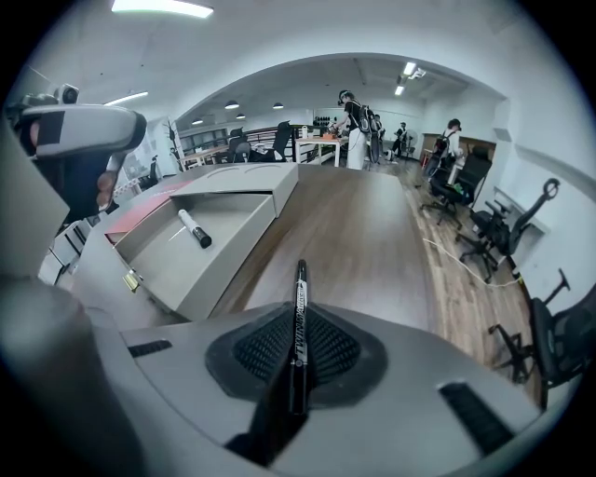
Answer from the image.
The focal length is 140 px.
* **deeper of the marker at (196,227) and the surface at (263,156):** surface at (263,156)
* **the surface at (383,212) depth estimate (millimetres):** 222
